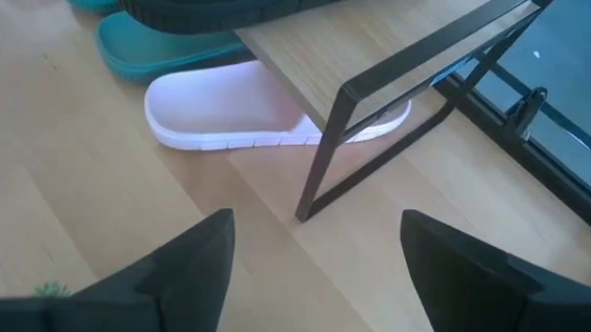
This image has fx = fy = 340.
Between pixel (414, 143) and pixel (404, 91), the one that lies farther from the camera is pixel (414, 143).
Between pixel (405, 67) and pixel (252, 208), the one that lies farther from the camera is pixel (252, 208).
Between pixel (297, 254) and pixel (579, 34), the one that lies farther from the camera is pixel (579, 34).
Pixel (59, 233) has a depth from the camera of 27.8 cm.
In the real scene, pixel (579, 34) and pixel (414, 143) are separated by 233.2 cm, point to point.
The actual distance between pixel (252, 208) and pixel (59, 233) is close to 16.1 cm.
